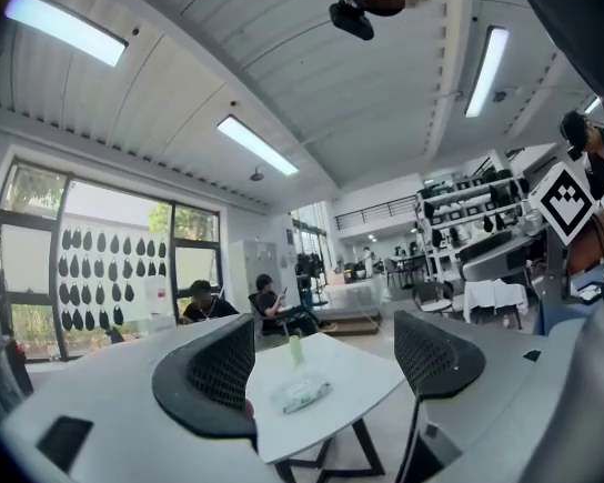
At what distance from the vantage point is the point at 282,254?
4389 millimetres

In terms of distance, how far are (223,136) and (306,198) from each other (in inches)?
84.25

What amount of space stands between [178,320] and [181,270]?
0.791 m

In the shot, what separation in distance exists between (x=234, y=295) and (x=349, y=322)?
2.078 m

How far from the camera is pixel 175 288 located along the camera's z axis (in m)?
2.315

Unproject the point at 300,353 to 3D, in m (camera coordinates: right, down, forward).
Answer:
(-0.019, 0.548, 0.741)

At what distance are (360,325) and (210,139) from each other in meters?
3.500

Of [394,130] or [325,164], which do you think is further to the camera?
[325,164]

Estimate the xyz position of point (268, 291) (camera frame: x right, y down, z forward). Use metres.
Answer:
(-0.521, 0.761, 2.510)

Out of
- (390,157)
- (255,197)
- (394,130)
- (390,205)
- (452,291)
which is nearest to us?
(452,291)

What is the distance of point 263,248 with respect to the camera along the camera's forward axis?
3.239m

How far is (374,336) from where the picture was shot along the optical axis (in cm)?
219.8

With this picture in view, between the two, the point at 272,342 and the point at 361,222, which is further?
the point at 361,222

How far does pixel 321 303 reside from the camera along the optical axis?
12.924ft

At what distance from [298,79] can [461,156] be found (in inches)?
123.70

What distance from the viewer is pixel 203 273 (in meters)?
2.841

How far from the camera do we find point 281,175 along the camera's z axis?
9.375ft

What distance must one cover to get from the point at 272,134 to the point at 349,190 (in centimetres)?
188.2

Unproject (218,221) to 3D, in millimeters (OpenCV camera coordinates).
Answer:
(-1699, -389, 3238)

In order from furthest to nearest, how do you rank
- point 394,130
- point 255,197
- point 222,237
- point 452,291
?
point 255,197 > point 222,237 > point 394,130 > point 452,291

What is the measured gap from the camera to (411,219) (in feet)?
14.489

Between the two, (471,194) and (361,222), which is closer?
(471,194)

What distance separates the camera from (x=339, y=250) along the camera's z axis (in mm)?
5413
